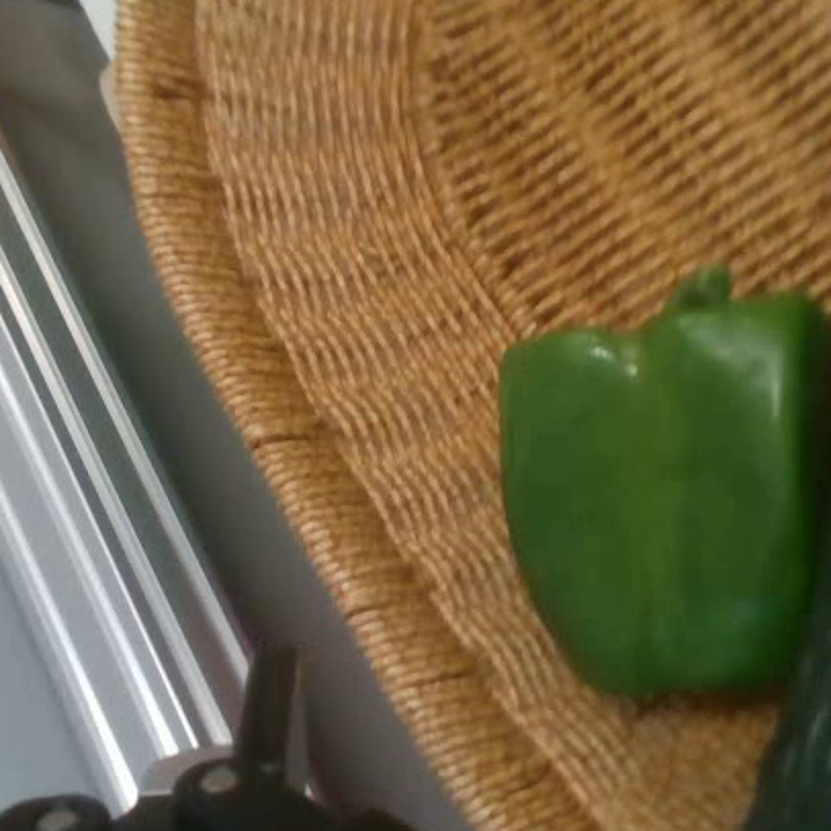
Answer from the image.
Measure the width of the green pepper @ (670, 512) from the image. Use cm.
5.9 cm

